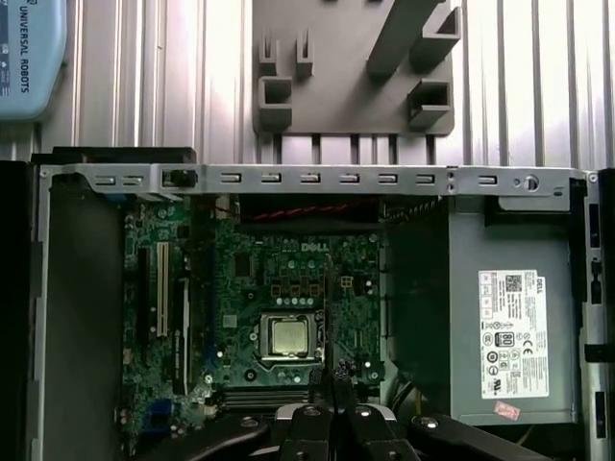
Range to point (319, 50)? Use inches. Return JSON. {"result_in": 15.2}
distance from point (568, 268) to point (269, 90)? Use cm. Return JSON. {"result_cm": 28.0}
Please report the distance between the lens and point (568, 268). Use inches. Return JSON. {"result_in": 9.2}
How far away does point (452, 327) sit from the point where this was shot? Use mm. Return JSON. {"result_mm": 230}
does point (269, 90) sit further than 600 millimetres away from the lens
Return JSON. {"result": false}
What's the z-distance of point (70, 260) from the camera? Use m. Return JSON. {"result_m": 0.249}
